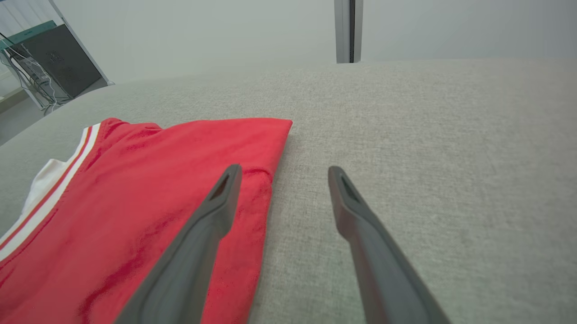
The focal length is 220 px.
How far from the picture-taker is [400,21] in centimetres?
51.1

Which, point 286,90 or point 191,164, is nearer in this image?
point 191,164

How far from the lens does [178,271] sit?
0.060 m

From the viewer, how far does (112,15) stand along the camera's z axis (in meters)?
0.707

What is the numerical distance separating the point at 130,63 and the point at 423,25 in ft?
3.234

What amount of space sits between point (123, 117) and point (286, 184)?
294mm

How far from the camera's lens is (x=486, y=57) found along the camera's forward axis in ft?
1.638

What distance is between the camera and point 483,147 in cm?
16.0

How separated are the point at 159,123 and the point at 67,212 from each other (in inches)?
5.82

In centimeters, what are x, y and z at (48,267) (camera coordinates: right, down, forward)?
(-15.4, 6.9, 13.4)

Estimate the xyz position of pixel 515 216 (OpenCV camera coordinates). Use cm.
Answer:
(13.1, 3.2, 12.1)

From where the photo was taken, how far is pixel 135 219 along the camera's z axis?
136 millimetres

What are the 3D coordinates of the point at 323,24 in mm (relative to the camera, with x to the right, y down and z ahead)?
(95, -346, 557)

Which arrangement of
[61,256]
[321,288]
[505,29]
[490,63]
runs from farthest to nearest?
[505,29]
[490,63]
[61,256]
[321,288]

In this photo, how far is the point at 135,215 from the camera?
0.454 ft

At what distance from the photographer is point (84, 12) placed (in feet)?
2.409

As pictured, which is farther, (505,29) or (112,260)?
(505,29)

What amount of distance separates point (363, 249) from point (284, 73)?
31.5 centimetres

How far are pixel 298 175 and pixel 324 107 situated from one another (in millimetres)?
98

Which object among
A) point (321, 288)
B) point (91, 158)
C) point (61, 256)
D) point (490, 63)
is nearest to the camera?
point (321, 288)

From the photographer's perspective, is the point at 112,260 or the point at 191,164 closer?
the point at 112,260

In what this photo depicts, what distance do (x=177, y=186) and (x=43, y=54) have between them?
205.5cm

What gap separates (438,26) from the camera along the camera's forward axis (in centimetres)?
49.3
